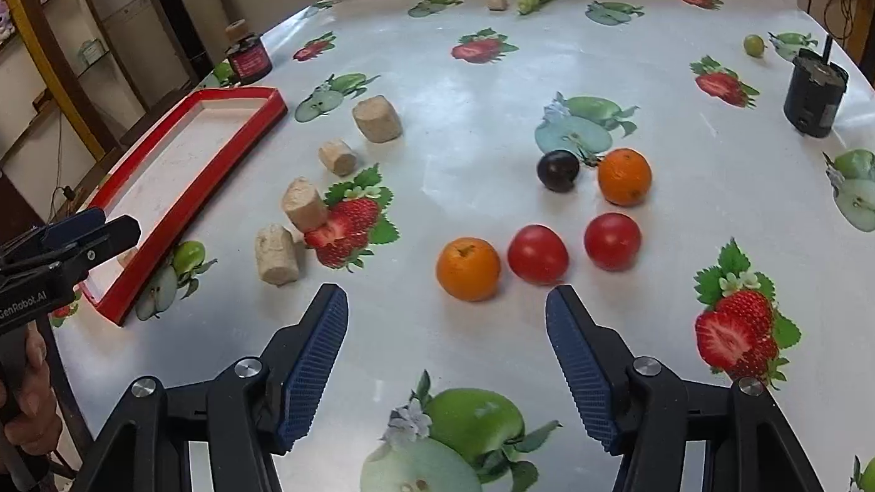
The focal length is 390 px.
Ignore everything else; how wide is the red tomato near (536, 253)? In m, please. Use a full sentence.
In reality, the red tomato near (536, 253) is 0.034 meters wide.
